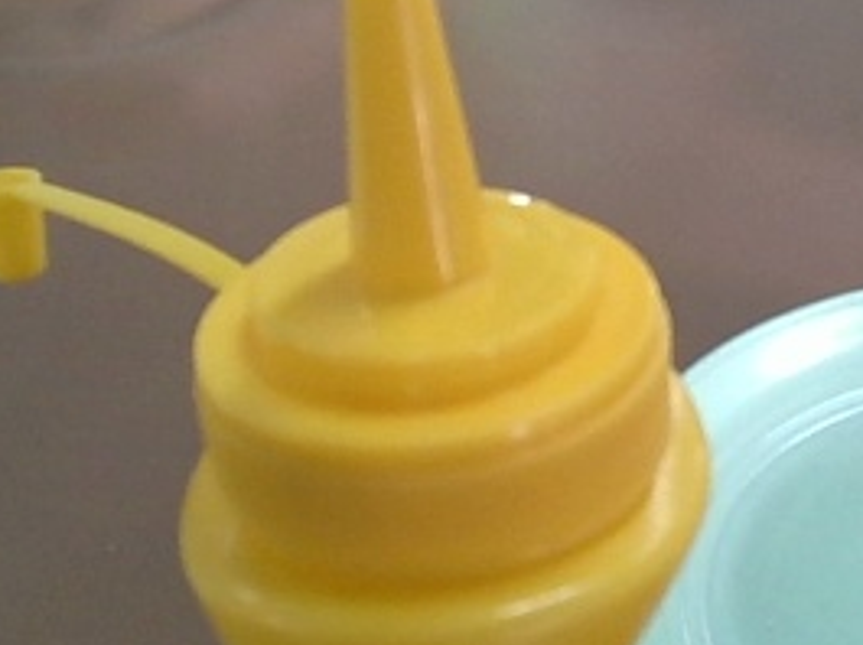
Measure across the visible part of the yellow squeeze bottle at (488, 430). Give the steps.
Actual span ≈ 4.0 cm
Opposite edges: (195, 590), (670, 331)
Apparent span = sqrt((670 - 195)^2 + (590 - 331)^2) = 541 px
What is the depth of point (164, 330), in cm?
44.1
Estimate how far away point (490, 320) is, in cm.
8.8
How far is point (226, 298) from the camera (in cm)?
9.5
